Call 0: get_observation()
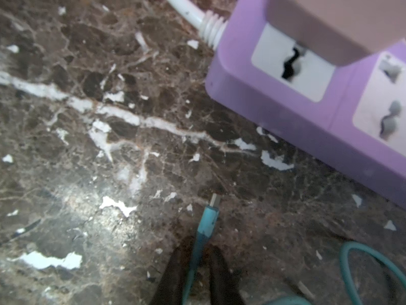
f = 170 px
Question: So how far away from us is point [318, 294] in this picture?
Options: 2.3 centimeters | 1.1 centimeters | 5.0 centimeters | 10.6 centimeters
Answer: 10.6 centimeters

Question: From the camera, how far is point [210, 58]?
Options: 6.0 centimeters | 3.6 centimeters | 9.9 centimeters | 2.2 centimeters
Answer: 9.9 centimeters

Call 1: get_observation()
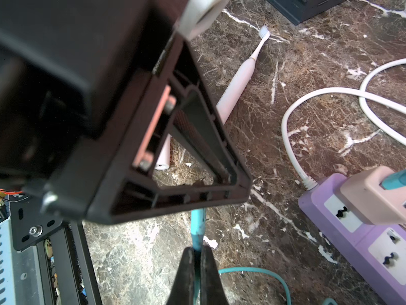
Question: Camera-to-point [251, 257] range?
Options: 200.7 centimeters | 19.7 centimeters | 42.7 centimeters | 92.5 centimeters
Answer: 19.7 centimeters

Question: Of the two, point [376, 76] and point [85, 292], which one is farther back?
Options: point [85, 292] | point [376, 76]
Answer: point [376, 76]

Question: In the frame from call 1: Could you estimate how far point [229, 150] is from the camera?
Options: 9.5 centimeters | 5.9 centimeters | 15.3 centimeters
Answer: 9.5 centimeters

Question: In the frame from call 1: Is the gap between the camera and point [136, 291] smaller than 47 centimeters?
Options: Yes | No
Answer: Yes

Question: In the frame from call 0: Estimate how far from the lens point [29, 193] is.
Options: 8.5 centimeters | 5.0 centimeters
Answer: 8.5 centimeters

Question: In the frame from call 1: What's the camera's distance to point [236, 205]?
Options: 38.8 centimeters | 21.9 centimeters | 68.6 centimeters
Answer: 21.9 centimeters

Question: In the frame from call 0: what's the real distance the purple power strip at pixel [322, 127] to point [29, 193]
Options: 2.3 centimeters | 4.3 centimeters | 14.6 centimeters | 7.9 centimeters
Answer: 14.6 centimeters

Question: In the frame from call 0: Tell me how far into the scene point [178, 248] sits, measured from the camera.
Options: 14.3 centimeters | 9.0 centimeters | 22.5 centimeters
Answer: 9.0 centimeters

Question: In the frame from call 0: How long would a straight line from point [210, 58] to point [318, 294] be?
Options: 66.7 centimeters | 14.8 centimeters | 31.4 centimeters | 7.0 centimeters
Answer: 14.8 centimeters

